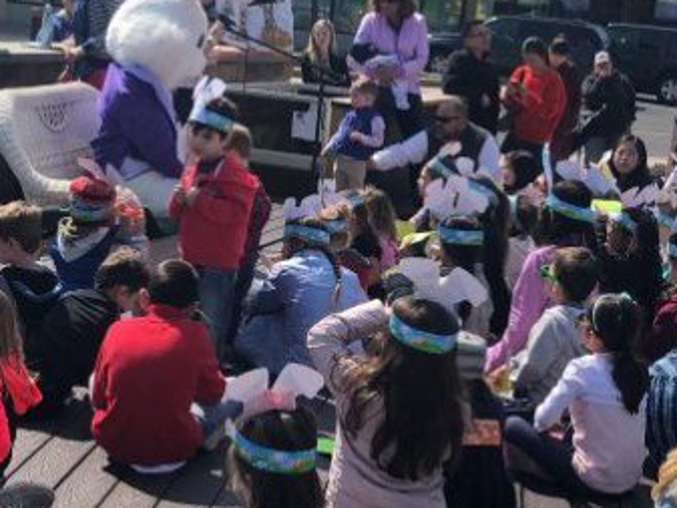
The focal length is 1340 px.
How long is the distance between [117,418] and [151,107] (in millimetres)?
3150

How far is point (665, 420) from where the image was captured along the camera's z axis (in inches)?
216

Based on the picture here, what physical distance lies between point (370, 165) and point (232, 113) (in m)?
3.34

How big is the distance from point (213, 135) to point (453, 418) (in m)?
2.70

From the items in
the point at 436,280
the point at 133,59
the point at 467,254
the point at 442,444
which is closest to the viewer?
the point at 442,444

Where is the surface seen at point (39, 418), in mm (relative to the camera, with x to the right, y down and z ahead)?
(-1233, 678, 5516)

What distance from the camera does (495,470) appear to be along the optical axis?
4818 millimetres

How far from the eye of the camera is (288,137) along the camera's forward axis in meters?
11.9

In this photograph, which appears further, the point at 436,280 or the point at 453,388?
the point at 436,280

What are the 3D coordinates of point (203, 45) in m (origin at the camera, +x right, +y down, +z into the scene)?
(-0.83, -1.30, 8.34)

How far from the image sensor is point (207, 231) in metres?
6.34

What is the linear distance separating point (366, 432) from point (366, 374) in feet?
0.59

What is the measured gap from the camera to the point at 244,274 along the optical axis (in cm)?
708

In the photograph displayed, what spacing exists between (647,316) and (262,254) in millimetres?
3044

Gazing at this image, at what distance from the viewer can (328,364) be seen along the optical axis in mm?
4523

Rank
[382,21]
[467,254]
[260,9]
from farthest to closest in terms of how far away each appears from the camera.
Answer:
[260,9], [382,21], [467,254]

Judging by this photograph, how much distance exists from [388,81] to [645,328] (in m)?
3.93

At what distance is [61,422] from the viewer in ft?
18.2

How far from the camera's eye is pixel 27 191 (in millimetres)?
8244

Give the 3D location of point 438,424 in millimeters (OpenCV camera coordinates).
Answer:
(298, 508, 3994)

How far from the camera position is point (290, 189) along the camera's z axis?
11550 mm

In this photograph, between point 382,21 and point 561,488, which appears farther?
point 382,21

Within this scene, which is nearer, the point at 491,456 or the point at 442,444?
the point at 442,444
